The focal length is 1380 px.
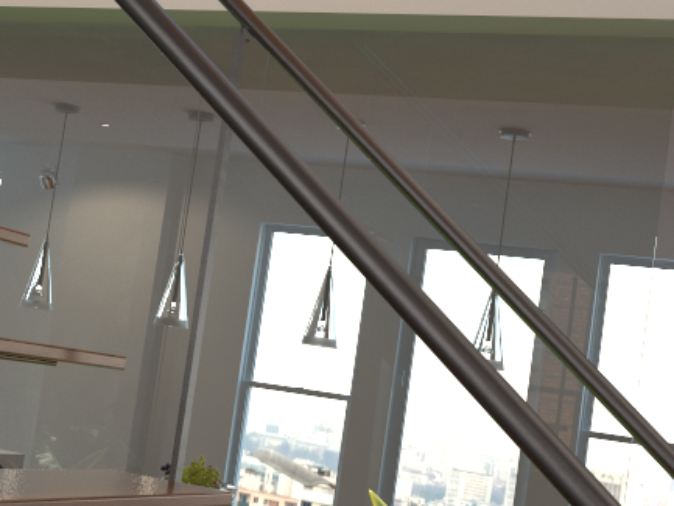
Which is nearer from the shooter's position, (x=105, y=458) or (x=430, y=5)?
(x=430, y=5)

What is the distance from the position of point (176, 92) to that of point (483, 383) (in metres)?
2.77

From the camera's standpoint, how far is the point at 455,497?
3304mm

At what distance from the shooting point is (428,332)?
41.3 inches

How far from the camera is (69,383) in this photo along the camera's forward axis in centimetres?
368

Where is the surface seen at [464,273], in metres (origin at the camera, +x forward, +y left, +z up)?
(3.37, -0.30, -0.05)

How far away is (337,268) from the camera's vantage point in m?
3.48

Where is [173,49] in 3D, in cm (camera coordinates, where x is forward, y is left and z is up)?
(116, 14, 17)

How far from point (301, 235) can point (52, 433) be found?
88 cm

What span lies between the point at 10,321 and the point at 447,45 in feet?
4.61

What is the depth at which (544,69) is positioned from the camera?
3.38m

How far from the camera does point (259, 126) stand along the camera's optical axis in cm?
112

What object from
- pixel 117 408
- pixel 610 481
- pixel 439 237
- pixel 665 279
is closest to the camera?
pixel 610 481

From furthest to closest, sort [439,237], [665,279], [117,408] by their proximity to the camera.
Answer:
[665,279] → [117,408] → [439,237]

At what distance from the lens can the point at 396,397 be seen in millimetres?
3385

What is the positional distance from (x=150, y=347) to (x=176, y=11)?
886mm

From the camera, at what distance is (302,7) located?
136 inches

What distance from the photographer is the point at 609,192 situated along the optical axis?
10.8ft

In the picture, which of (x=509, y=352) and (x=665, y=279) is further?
(x=665, y=279)

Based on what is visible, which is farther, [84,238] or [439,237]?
[84,238]

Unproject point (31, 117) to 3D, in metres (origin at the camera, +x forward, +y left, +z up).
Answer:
(3.84, 0.86, 0.38)

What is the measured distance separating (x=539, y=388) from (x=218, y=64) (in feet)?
3.93

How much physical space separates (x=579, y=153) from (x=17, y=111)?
157 centimetres
